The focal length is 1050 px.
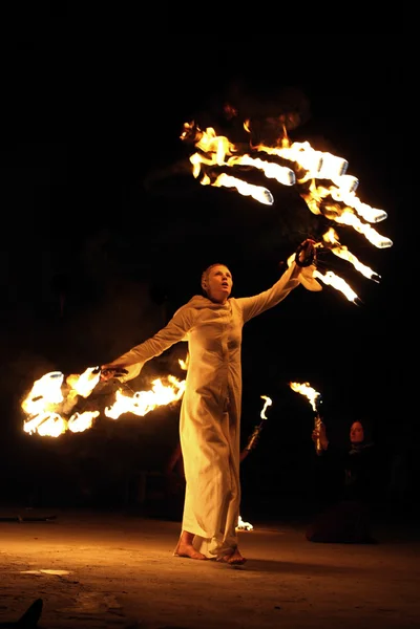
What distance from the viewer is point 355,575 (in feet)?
23.1

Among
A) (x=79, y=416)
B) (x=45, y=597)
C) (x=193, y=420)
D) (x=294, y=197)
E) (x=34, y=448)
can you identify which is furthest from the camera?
(x=34, y=448)

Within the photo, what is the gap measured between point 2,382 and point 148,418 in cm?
236

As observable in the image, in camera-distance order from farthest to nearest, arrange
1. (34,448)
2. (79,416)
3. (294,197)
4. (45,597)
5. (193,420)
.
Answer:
1. (34,448)
2. (294,197)
3. (79,416)
4. (193,420)
5. (45,597)

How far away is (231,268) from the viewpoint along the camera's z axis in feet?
54.5

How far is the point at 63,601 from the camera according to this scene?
5270 millimetres

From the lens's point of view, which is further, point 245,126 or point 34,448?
point 34,448

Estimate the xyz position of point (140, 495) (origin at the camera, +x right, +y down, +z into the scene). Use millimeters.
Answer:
(-1038, 2693, 15539)

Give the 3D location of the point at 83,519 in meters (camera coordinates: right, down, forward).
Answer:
(-1.45, 2.35, 11.95)

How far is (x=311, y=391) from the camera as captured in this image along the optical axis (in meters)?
11.3

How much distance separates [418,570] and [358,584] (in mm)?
1247

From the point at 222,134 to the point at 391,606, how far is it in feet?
17.4

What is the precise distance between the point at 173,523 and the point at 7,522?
6.46 feet

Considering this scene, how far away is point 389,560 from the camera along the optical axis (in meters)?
8.34

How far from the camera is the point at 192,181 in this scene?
14.9m

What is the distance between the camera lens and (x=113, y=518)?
12.3m

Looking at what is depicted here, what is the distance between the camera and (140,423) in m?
16.6

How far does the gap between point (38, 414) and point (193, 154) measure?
8.76 ft

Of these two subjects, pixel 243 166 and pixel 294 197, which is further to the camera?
pixel 294 197

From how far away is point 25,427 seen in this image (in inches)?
361

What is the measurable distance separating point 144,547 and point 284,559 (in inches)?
48.4

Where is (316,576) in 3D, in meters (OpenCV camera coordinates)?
(0.70, 1.72, 6.87)

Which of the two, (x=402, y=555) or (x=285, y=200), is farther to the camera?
(x=285, y=200)
